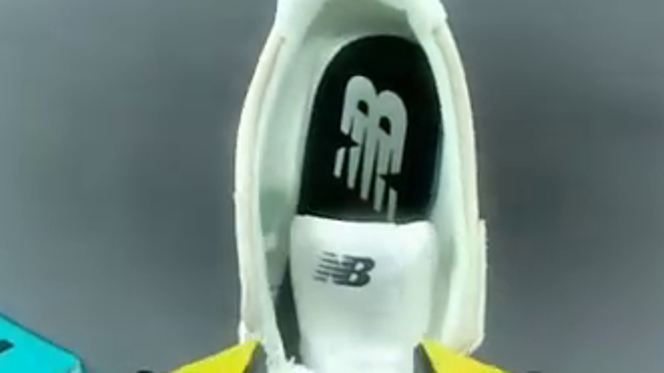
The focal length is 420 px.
> Compared with the shoe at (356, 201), does the black insole have more room between it and the photo's bottom edge?
A. yes
B. no
A
> Starting a slow upward pan at the bottom of the picture, which would a viewer see before the other: the white tongue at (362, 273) or the shoe?
A. the shoe
B. the white tongue
B
